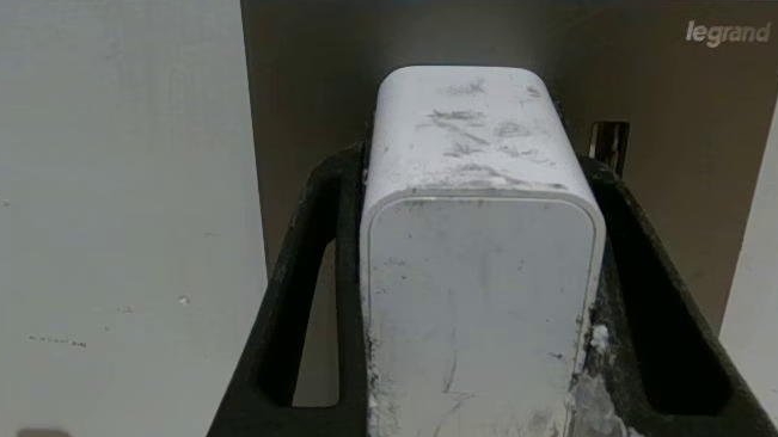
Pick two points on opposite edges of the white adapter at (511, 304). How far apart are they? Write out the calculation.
True span ~ 3.0 cm
Opposite edges: (361, 301), (594, 306)
Span in the image = sqrt((594 - 361)**2 + (306 - 301)**2) = 233 px
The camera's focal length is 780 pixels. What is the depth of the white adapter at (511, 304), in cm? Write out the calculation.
Distance from the camera = focal length * true span / span in the image = 780 * 3.0 / 233 = 10.0 cm
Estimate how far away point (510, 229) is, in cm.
9.6
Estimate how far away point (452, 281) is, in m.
0.100
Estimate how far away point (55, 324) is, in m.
0.168
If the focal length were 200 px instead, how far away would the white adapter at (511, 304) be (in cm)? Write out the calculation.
Distance from the camera = focal length * true span / span in the image = 200 * 3.0 / 233 = 2.6 cm
